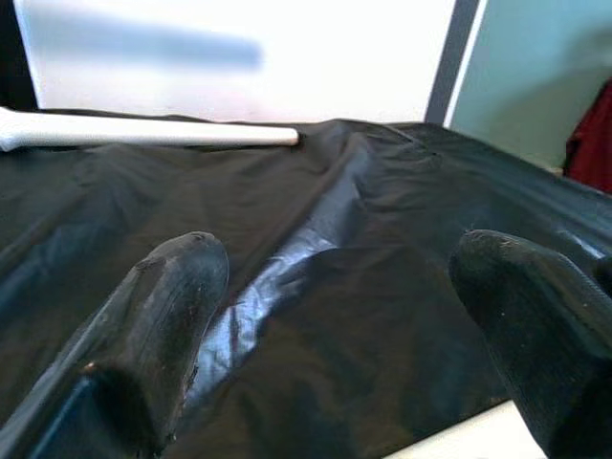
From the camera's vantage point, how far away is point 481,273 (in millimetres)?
87

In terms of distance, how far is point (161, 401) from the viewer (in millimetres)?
65

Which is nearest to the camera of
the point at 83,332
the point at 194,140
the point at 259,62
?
the point at 83,332

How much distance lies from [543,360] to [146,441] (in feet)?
0.227

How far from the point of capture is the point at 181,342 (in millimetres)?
73

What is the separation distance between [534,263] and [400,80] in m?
0.794

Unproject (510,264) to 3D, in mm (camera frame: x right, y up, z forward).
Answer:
(39, -7, 77)

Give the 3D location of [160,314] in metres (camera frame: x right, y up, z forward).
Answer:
(-0.026, -0.014, 0.066)

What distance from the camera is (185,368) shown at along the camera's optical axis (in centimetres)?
7.6

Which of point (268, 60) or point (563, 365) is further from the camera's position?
point (268, 60)

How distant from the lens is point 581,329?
6.1 cm

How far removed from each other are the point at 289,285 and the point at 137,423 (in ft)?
0.654

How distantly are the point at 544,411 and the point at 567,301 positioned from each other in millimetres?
21

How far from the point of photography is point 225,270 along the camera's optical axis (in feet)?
0.330

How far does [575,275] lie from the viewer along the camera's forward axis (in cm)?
6.9

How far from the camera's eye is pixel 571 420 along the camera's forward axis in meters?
0.063

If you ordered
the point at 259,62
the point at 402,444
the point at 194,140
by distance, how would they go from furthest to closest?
the point at 259,62 > the point at 194,140 > the point at 402,444

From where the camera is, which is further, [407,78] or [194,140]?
[407,78]

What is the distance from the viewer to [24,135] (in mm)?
365

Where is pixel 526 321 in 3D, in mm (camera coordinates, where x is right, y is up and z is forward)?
(40, -17, 72)

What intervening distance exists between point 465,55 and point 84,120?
0.729m

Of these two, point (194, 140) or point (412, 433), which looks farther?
point (194, 140)
